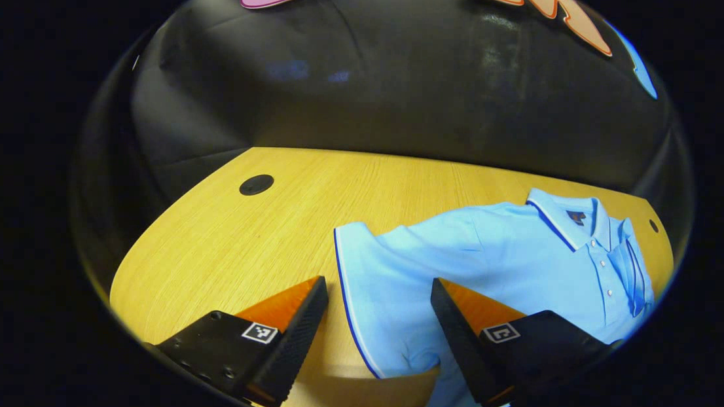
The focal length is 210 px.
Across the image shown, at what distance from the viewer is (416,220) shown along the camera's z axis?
19.4 centimetres

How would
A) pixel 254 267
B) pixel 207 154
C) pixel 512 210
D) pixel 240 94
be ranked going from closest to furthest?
pixel 254 267, pixel 512 210, pixel 240 94, pixel 207 154

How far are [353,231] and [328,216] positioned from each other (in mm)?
38

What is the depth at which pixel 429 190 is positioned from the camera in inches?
9.02

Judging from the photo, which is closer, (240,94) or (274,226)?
(274,226)

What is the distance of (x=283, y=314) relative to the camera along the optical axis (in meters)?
0.095

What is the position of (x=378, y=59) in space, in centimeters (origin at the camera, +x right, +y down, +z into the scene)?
(1.5, -20.5, 20.3)

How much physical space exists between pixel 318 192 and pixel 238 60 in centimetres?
29.8

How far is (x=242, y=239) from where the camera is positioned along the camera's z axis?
0.183 m

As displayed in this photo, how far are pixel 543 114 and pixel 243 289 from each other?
42.5cm

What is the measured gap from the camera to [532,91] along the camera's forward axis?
0.559 feet

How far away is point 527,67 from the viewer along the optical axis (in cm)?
14.8

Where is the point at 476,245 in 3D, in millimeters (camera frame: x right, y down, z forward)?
(100, 43, 162)

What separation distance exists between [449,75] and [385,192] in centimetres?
18.8

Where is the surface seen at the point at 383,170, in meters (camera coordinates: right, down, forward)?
(0.027, -0.049, 0.269)

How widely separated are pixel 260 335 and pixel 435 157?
0.308 m

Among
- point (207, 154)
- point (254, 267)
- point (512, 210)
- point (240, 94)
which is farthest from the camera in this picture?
point (207, 154)

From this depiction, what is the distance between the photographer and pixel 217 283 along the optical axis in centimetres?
14.3

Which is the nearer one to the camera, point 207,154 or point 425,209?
point 425,209

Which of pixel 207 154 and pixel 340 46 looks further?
pixel 207 154

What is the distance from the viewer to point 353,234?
176 mm

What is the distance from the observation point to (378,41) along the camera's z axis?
0.184 metres

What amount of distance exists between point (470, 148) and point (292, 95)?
11.03 inches
